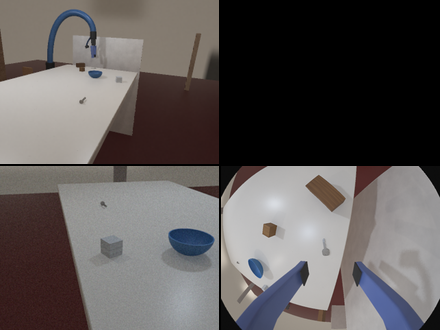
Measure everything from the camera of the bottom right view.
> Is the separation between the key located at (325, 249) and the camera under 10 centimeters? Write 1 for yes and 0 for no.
0
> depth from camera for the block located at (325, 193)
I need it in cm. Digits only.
12.1
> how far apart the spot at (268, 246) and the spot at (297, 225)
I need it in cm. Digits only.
15.2
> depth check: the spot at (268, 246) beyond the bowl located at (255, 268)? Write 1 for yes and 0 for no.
0
